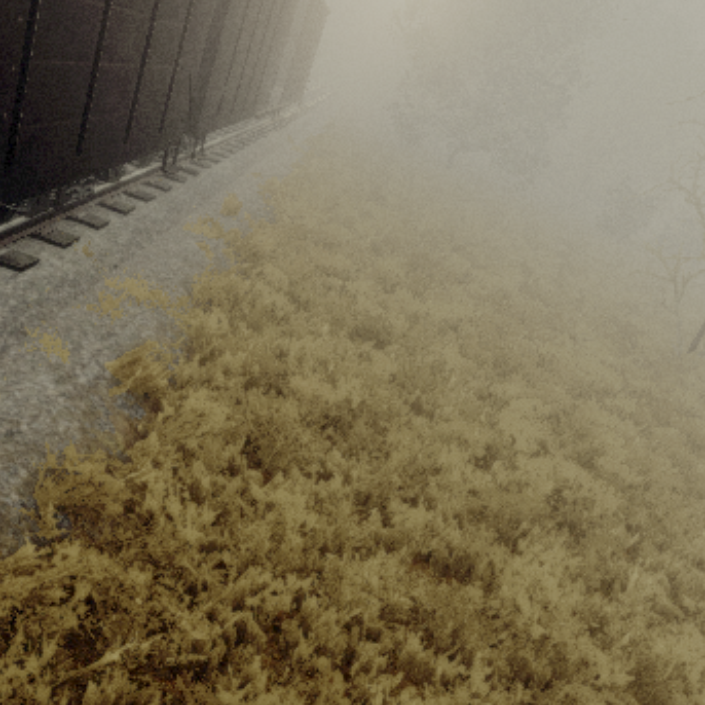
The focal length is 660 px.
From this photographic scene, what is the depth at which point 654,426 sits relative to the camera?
413 inches

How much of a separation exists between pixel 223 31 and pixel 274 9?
4.47 meters

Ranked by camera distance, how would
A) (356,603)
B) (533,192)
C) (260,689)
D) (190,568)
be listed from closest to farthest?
(260,689) → (190,568) → (356,603) → (533,192)

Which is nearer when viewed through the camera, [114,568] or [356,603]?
[114,568]

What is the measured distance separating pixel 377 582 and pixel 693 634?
2.77 metres

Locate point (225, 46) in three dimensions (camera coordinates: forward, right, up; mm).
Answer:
(10703, -2108, 5074)

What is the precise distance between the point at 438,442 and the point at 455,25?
32914 millimetres

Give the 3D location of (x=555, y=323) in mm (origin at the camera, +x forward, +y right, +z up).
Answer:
(14214, 4374, 637)

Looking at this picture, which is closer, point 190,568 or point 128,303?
point 190,568

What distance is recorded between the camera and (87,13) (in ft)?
17.8

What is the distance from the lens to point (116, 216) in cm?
948

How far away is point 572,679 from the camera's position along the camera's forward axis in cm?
504

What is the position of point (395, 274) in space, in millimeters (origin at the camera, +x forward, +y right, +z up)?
(13041, 855, 1566)

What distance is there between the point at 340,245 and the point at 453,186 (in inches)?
689

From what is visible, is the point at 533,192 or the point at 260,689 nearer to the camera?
the point at 260,689

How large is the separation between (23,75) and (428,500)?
16.7 feet

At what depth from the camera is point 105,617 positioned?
4019 millimetres

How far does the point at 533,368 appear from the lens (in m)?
10.6

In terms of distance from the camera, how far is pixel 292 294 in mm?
10417

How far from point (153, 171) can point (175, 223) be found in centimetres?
198

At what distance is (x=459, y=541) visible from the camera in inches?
237

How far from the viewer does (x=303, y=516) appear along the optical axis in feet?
16.8

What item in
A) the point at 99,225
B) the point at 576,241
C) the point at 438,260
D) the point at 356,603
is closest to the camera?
the point at 356,603
